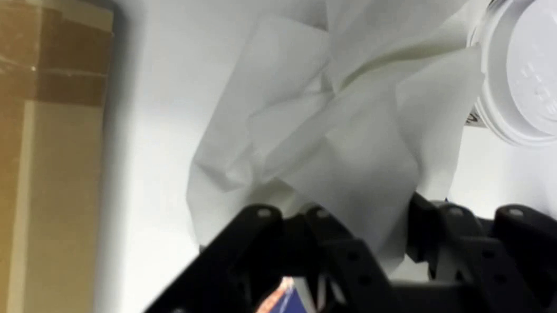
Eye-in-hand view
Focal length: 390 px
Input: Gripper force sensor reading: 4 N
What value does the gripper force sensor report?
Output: 4 N
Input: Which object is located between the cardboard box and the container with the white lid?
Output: The crumpled white napkin is between them.
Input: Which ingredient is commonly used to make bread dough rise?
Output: Yeast
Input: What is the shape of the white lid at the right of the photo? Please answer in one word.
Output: Round
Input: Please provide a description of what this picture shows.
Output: A black robotic gripper is at a crumpled white napkin above a white surface, with a brown cardboard box on the left and a white lid at the upper right.
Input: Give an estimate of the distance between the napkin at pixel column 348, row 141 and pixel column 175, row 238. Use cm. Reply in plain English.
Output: In the real scene, the napkin at pixel column 348, row 141 and pixel column 175, row 238 are separated by 19.1 centimetres, point to point.
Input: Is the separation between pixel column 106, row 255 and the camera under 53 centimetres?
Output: Yep.
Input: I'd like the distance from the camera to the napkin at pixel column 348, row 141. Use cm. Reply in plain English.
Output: Measured from the camera, the napkin at pixel column 348, row 141 is 15.0 centimetres away.
